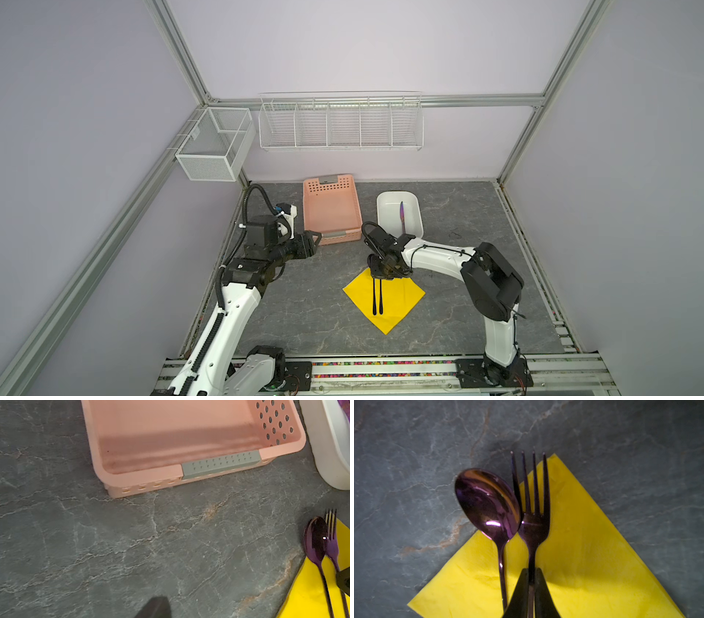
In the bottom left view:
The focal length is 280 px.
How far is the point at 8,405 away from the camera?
0.333 metres

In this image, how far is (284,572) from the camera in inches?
13.29

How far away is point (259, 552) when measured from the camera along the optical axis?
338 millimetres

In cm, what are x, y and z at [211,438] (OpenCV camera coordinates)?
(4.5, -8.2, 35.7)

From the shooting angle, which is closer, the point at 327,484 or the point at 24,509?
the point at 24,509

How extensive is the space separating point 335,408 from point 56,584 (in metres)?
0.428

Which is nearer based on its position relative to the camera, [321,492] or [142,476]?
[142,476]

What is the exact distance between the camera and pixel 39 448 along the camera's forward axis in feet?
1.077

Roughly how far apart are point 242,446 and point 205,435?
0.051 m

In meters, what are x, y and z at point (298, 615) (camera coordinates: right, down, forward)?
(0.141, 0.114, 0.325)

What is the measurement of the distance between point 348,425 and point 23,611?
45.7 centimetres

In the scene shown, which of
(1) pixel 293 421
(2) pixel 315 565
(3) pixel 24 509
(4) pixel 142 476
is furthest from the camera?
(2) pixel 315 565

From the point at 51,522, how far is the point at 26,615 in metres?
0.072

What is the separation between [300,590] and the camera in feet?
1.086

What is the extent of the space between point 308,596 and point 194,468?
0.205 metres

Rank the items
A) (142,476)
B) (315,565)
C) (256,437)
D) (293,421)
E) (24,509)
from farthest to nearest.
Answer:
(256,437) > (315,565) > (24,509) > (293,421) > (142,476)

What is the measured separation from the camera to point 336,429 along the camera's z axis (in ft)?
1.304

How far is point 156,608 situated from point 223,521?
0.252 metres

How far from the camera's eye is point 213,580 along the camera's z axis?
32.5 cm

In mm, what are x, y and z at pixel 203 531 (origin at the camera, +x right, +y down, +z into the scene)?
(34, 23, 334)

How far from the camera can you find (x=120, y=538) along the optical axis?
1.053ft

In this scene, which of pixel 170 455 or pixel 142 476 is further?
pixel 170 455

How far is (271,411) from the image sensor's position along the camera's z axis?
331 mm
